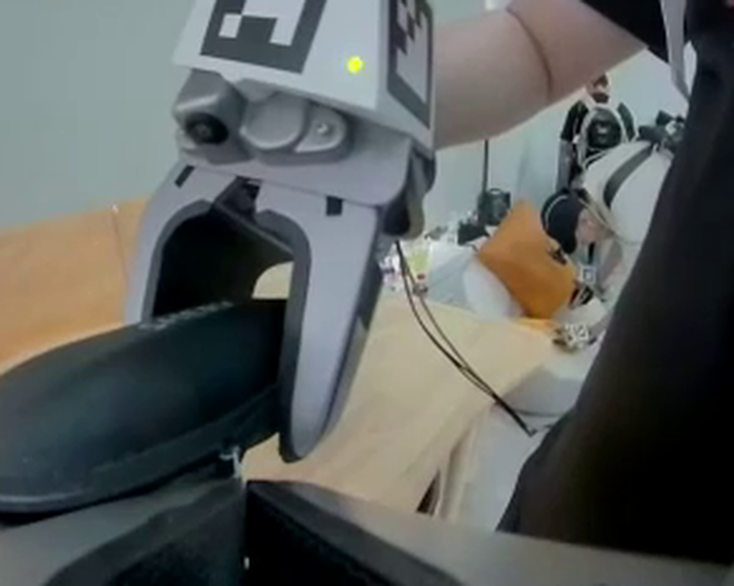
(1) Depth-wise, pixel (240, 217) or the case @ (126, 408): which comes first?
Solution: The case @ (126, 408) sits closer.
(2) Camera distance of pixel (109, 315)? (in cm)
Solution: I'd say 71.9 cm.
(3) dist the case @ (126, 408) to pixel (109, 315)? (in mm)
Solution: approx 825 mm
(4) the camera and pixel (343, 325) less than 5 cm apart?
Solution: no
